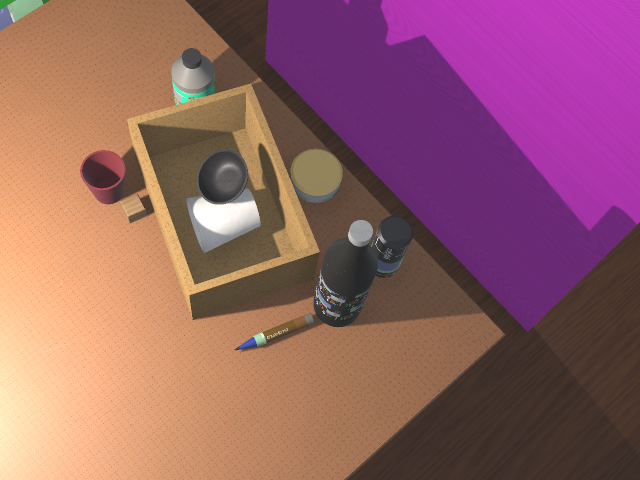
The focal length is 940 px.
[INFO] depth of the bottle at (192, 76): 1.5 m.
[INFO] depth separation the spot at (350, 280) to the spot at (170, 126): 0.2 m.
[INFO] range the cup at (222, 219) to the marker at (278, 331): 0.2 m.
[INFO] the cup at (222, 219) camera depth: 1.4 m.
